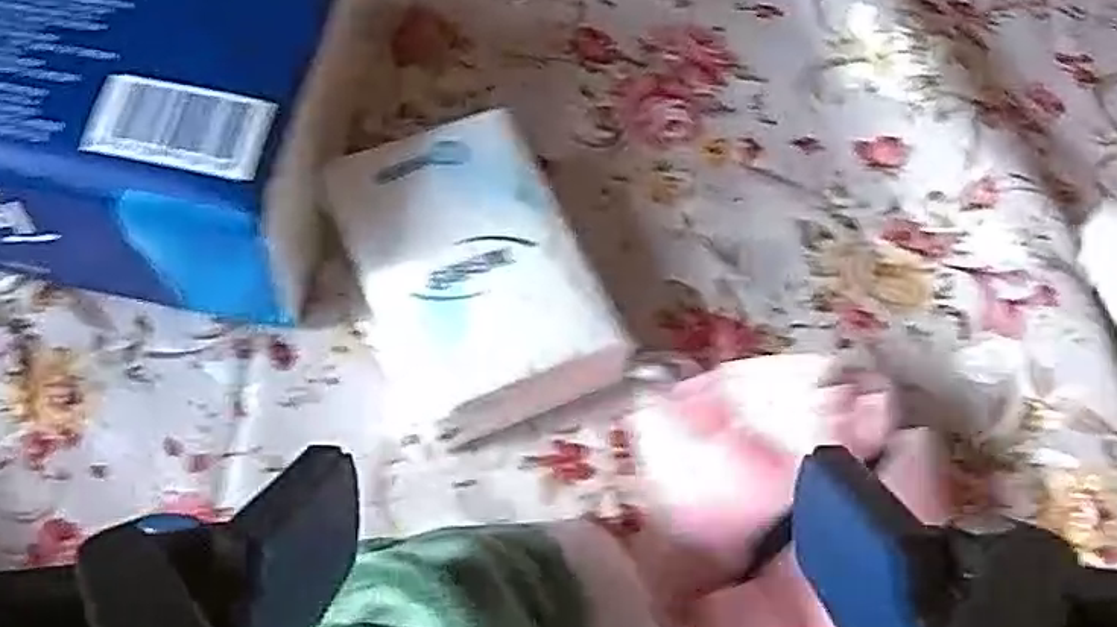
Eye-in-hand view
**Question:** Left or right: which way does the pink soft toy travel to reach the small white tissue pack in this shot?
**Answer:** Left

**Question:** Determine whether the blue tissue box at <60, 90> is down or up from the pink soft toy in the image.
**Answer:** Up

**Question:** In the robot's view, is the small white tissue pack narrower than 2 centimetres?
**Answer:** No

